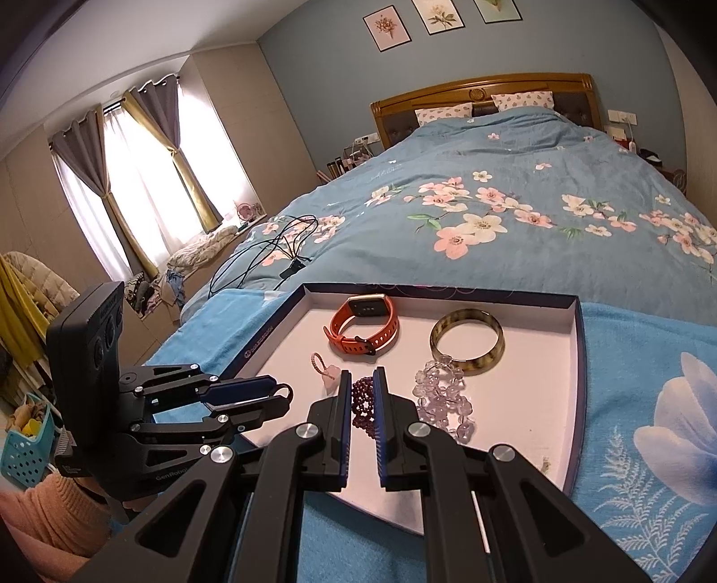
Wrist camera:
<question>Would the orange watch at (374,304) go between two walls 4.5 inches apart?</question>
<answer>Yes.</answer>
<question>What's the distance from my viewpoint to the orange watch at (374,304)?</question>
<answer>~0.272 metres.</answer>
